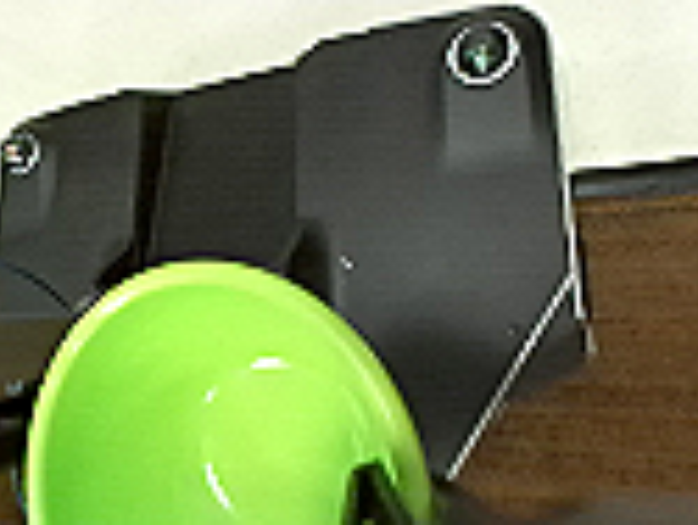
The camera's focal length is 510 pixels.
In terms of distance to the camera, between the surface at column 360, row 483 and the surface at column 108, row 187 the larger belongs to the surface at column 108, row 187.
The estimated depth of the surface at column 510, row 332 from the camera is 0.390 m.
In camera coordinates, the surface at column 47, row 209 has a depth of 0.576 m.
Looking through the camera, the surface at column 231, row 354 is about 0.174 m away.
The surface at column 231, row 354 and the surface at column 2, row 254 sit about 0.559 m from each other.
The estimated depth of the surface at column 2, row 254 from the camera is 0.584 m.
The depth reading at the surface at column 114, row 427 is 0.163 m.
